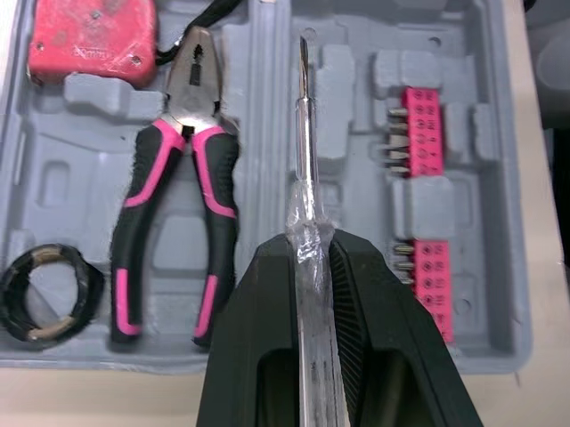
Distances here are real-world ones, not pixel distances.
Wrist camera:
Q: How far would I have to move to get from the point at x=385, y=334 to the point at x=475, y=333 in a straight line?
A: 13.3 centimetres
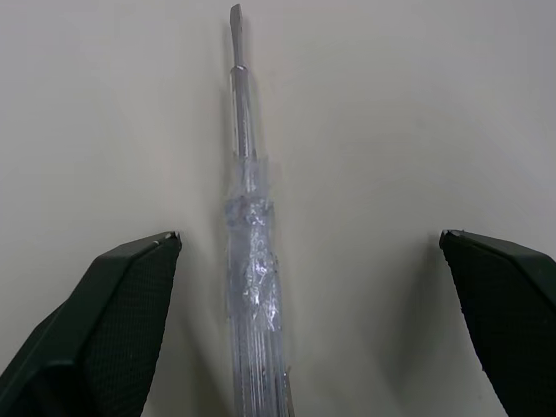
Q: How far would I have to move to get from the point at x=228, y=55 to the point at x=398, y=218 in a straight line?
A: 7.2 centimetres
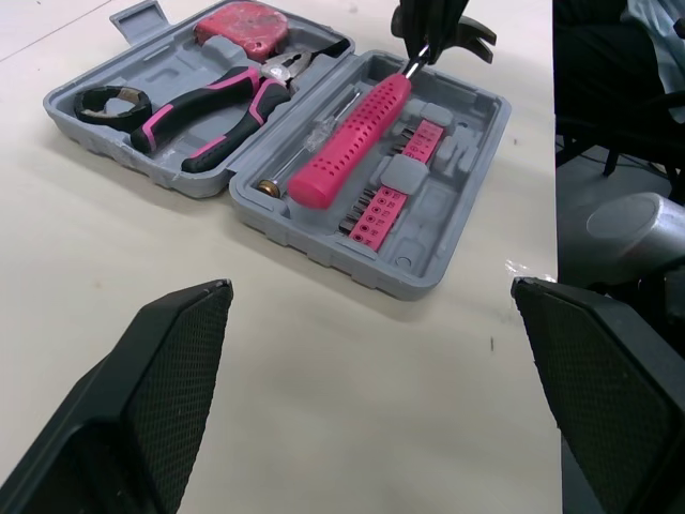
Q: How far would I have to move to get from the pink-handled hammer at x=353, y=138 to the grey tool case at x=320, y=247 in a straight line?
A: 5.9 centimetres
